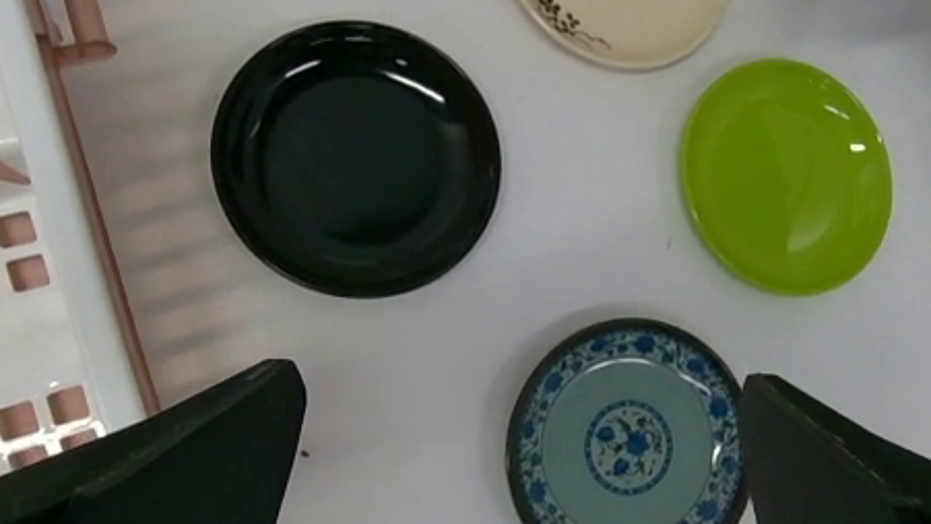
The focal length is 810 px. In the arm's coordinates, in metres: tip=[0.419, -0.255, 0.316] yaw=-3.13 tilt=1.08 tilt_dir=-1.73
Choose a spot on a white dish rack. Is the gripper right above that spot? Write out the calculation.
White dish rack: at (15, 351)
Where the gripper would land: (366, 412)
Gap right in the image ~ -0.165 m
Gap up in the image ~ 0.025 m
Image right, in the arm's axes = (cos(yaw), sin(yaw)) = (cos(-3.13), sin(-3.13)) = (-1.000, -0.012)
Image up, in the arm's axes = (-sin(yaw), cos(yaw)) = (0.012, -1.000)
Move = gap right * image right + gap up * image up = -0.165 * (-1.000, -0.012) + 0.025 * (0.012, -1.000) = (0.165, -0.023) m
Target = tip + move = (0.419, -0.255) + (0.165, -0.023) = (0.584, -0.278) m
Distance to move = sqrt(0.165**2 + (-0.023)**2) = 0.167 m
Lined up (within 0.02 m)? 0.167 >= 0.02, so no
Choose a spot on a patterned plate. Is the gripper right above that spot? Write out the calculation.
Patterned plate: at (624, 459)
Where the gripper would land: (366, 412)
Gap right in the image ~ 0.146 m
Gap up in the image ~ -0.024 m
Image right, in the arm's axes = (cos(yaw), sin(yaw)) = (cos(-3.13), sin(-3.13)) = (-1.000, -0.012)
Image up, in the arm's axes = (-sin(yaw), cos(yaw)) = (0.012, -1.000)
Move = gap right * image right + gap up * image up = 0.146 * (-1.000, -0.012) + (-0.024) * (0.012, -1.000) = (-0.146, 0.022) m
Target = tip + move = (0.419, -0.255) + (-0.146, 0.022) = (0.273, -0.233) m
Distance to move = sqrt((-0.146)**2 + 0.022**2) = 0.148 m
Lined up (within 0.02 m)? 0.148 >= 0.02, so no
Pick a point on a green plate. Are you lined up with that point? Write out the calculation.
Green plate: at (785, 159)
Where the gripper would land: (366, 412)
Gap right in the image ~ 0.252 m
Gap up in the image ~ 0.164 m
Image right, in the arm's axes = (cos(yaw), sin(yaw)) = (cos(-3.13), sin(-3.13)) = (-1.000, -0.012)
Image up, in the arm's axes = (-sin(yaw), cos(yaw)) = (0.012, -1.000)
Move = gap right * image right + gap up * image up = 0.252 * (-1.000, -0.012) + 0.164 * (0.012, -1.000) = (-0.250, -0.167) m
Target = tip + move = (0.419, -0.255) + (-0.250, -0.167) = (0.169, -0.422) m
Distance to move = sqrt((-0.250)**2 + (-0.167)**2) = 0.301 m
Lined up (within 0.02 m)? 0.301 >= 0.02, so no
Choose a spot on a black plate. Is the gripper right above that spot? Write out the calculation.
Black plate: at (354, 149)
Where the gripper would land: (366, 412)
Gap right in the image ~ -0.015 m
Gap up in the image ~ 0.139 m
Image right, in the arm's axes = (cos(yaw), sin(yaw)) = (cos(-3.13), sin(-3.13)) = (-1.000, -0.012)
Image up, in the arm's axes = (-sin(yaw), cos(yaw)) = (0.012, -1.000)
Move = gap right * image right + gap up * image up = -0.015 * (-1.000, -0.012) + 0.139 * (0.012, -1.000) = (0.017, -0.139) m
Target = tip + move = (0.419, -0.255) + (0.017, -0.139) = (0.436, -0.394) m
Distance to move = sqrt(0.017**2 + (-0.139)**2) = 0.140 m
Lined up (within 0.02 m)? 0.140 >= 0.02, so no
